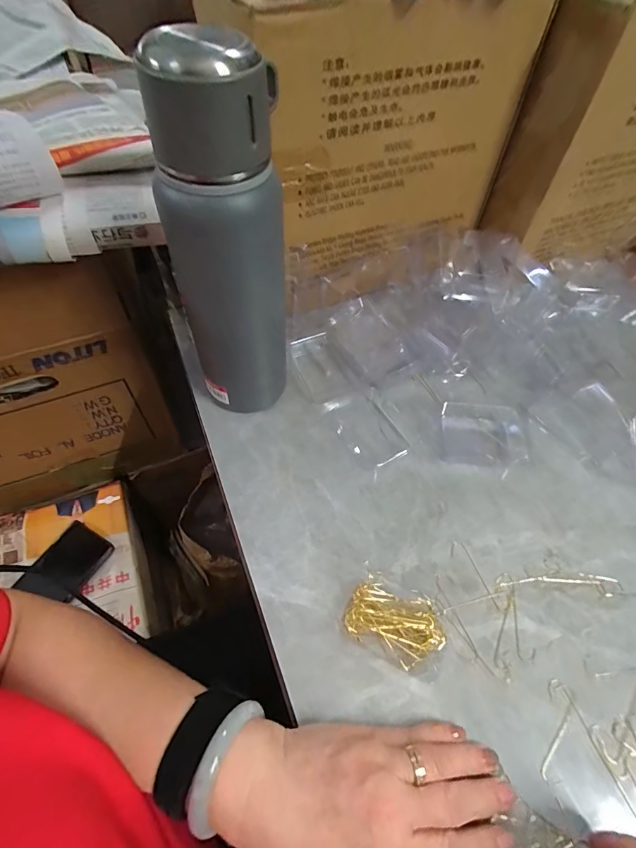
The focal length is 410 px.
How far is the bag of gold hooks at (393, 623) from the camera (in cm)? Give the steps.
Endpoints: (351, 594), (442, 650)
Actual size ≈ 8.0 cm
Apparent size = √((442 - 351)² + (650 - 594)²) = 107 px
Depth = focal length × actual size / apparent size = 410 × 8.0 / 107 = 30.7 cm
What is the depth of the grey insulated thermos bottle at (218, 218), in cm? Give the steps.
Endpoints: (198, 24), (255, 412)
Actual size ≈ 30.2 cm
Apparent size = √((255 - 198)² + (412 - 24)²) = 392 px
Depth = focal length × actual size / apparent size = 410 × 30.2 / 392 = 31.6 cm
